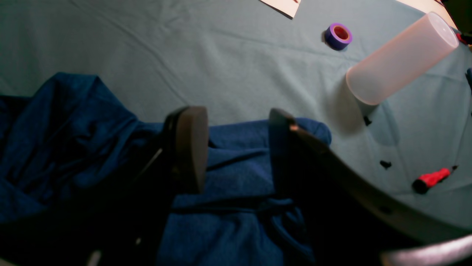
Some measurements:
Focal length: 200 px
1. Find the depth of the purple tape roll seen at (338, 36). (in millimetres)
about 394 millimetres
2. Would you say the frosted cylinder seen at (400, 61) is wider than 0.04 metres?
yes
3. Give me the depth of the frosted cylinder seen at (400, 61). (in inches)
about 11.4 inches
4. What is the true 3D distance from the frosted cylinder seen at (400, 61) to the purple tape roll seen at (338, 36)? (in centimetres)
about 14.0 centimetres
